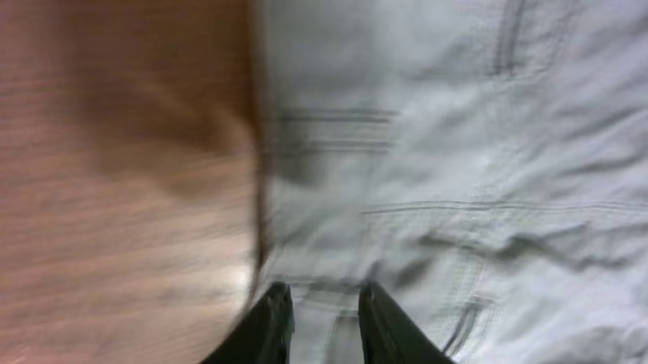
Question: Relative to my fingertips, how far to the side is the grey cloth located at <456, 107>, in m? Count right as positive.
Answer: 0.062

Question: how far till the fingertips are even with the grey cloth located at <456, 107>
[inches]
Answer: 3.3

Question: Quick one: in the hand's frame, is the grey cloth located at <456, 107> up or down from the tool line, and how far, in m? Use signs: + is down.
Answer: -0.036

